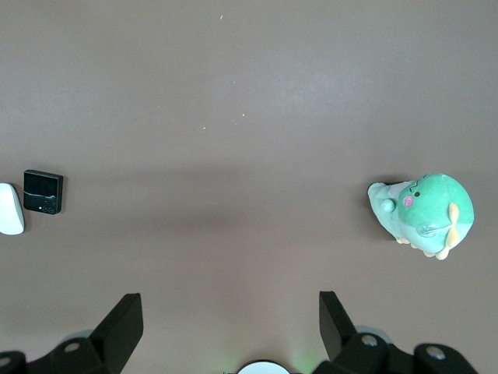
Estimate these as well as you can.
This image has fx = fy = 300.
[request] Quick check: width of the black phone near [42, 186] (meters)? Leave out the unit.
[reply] 0.077
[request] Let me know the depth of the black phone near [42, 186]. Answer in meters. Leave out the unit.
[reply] 0.612
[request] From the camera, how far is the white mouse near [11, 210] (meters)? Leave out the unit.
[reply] 0.624
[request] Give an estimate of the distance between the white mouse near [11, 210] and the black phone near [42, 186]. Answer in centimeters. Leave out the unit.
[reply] 9.0
